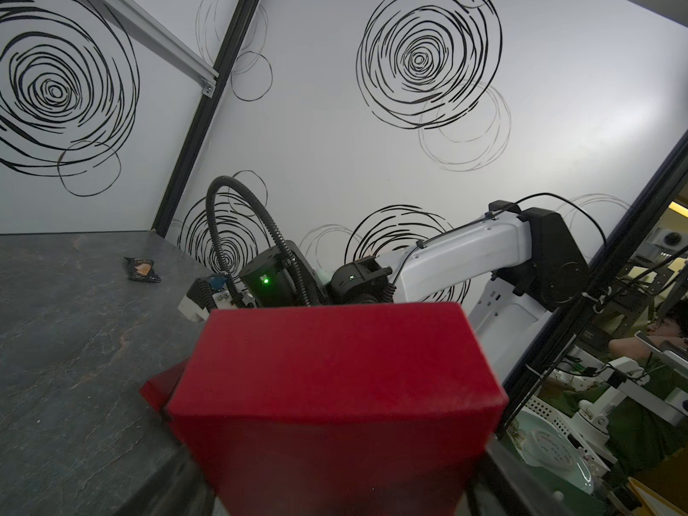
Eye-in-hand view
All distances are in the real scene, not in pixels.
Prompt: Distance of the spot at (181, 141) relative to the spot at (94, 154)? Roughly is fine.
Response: 8 in

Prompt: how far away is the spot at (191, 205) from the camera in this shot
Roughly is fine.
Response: 32 in

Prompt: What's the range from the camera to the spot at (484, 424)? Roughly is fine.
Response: 3 in

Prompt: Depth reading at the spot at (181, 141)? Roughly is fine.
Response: 30 in

